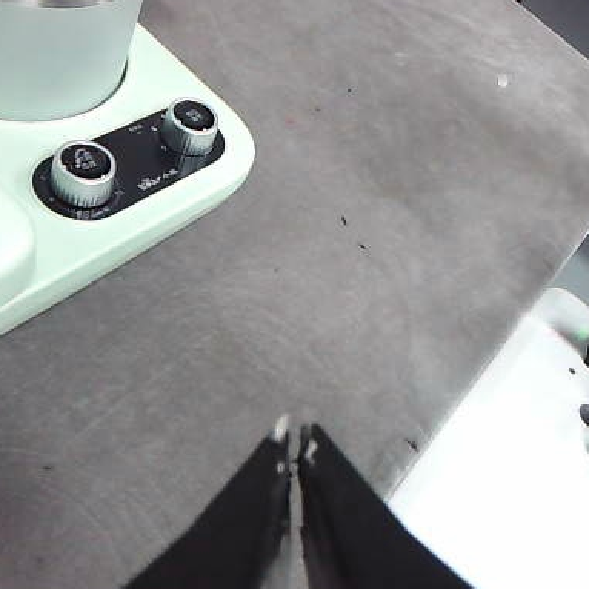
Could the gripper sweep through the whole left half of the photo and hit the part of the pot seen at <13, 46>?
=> Yes
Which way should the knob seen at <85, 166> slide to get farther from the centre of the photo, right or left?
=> Left
